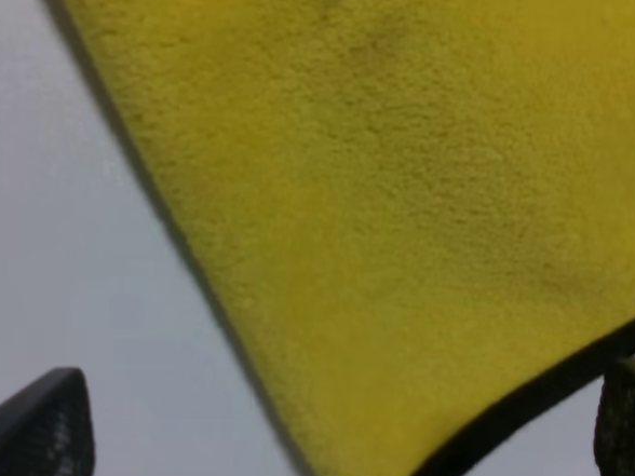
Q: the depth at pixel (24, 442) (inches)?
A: Roughly 3.4 inches.
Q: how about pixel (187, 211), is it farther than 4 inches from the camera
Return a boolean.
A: True
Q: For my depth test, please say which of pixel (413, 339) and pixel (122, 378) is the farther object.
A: Pixel (413, 339).
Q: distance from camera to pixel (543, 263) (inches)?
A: Roughly 6.7 inches.
